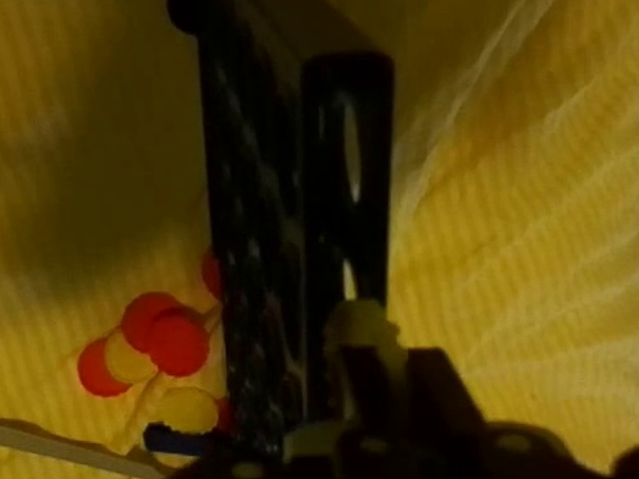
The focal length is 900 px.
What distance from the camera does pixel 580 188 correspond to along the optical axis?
46.3 cm

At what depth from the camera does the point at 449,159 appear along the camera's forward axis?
42.7 cm

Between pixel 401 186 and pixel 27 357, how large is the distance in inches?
7.76

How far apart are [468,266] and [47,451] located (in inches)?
9.11

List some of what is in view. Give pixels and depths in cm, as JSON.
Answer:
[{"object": "blue board", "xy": [293, 207], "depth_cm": 17.9}]

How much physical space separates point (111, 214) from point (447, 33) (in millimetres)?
166

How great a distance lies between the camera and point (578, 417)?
0.547 metres

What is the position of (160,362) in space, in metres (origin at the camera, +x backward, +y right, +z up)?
(-0.436, -0.079, -0.061)

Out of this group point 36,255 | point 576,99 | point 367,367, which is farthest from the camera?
point 576,99

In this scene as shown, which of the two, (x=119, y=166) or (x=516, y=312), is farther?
(x=516, y=312)

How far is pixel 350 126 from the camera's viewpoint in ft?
0.504

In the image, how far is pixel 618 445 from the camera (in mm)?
578

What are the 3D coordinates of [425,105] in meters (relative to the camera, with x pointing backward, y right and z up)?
(-0.381, 0.043, 0.055)

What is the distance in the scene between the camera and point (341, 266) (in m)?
0.171

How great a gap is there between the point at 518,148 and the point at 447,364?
11.43 inches

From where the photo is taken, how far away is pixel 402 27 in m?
0.376

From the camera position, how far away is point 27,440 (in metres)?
0.437

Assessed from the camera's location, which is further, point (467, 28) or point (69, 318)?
point (69, 318)
